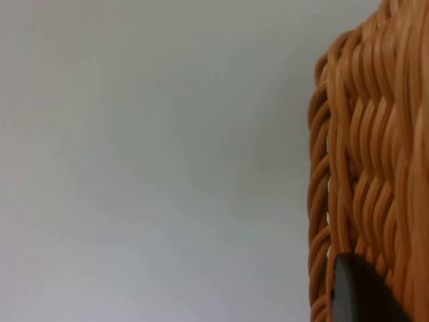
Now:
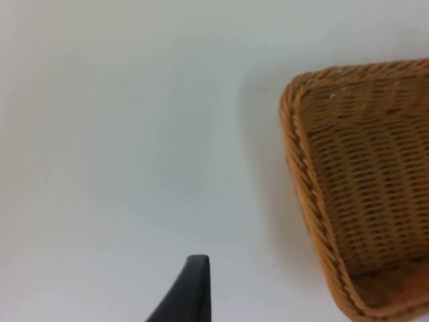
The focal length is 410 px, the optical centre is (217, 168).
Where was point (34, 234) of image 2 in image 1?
[76, 57]
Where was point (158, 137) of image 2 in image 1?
[226, 13]
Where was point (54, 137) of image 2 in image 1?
out of view
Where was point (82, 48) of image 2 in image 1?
out of view
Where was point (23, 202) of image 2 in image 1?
[73, 17]
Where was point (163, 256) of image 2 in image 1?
[197, 134]
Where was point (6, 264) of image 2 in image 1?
[37, 77]
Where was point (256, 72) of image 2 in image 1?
out of view
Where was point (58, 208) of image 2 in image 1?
[109, 41]
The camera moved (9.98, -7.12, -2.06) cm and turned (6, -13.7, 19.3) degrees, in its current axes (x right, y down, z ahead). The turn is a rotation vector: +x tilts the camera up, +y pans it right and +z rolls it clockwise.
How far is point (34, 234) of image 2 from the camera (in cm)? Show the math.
Same point in image 1: (76, 57)
Lens distortion: small
With the camera's turn undone = (76, 57) rotated by (-6, 13.7, -19.3) degrees = (160, 139)
Disparity in x = 160 - 34 = 126 px
Pixels from centre = 160 - 217 = -57 px
Depth = (focal length * move right - pixels from centre * move ahead) / disparity = (410 * 9.98 - (-57) * (-2.06)) / 126 = (4091.8 - 117.42) / 126 = 3974.38 / 126 = 31.5 cm
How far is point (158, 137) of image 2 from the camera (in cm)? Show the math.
Same point in image 1: (226, 13)
Lens distortion: small
With the camera's turn undone = (226, 13) rotated by (-6, 13.7, -19.3) degrees = (278, 47)
Disparity in x = 278 - 158 = 120 px
Pixels from centre = 278 - 217 = 61 px
Depth = (focal length * move right - pixels from centre * move ahead) / disparity = (410 * 9.98 - 61 * (-2.06)) / 120 = (4091.8 - (-125.66)) / 120 = 4217.46 / 120 = 35.1 cm
